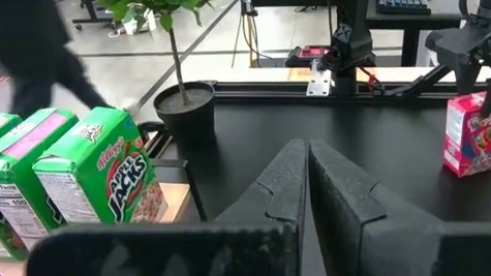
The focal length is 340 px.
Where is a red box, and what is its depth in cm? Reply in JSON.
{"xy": [473, 132], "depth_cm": 50.2}
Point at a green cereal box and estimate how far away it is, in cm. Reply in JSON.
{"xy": [0, 167], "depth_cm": 24.3}
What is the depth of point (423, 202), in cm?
50.1
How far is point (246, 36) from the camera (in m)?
1.406
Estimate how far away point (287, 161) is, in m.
0.086
